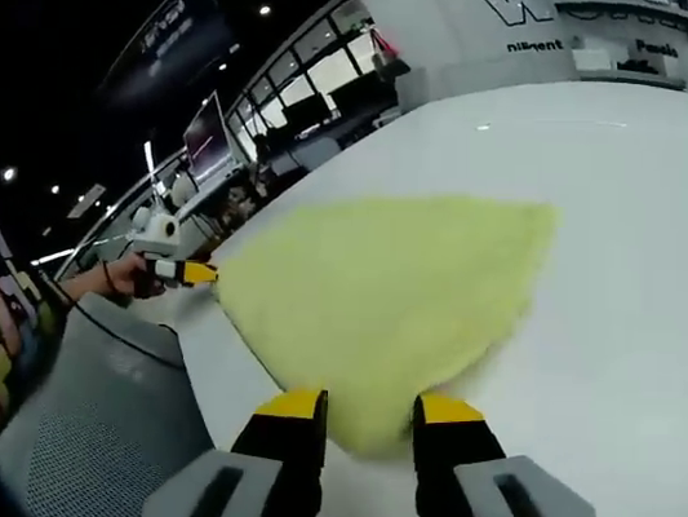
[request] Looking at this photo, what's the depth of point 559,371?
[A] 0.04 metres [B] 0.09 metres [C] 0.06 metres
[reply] B
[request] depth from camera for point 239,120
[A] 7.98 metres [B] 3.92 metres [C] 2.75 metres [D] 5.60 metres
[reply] D
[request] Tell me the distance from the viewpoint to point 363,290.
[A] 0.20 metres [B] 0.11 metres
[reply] A
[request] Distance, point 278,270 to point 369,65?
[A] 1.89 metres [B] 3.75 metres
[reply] B
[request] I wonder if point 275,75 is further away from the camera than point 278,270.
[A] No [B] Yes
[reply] B
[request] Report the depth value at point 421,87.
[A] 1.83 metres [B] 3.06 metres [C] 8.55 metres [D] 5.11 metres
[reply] A
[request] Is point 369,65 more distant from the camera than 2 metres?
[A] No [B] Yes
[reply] B
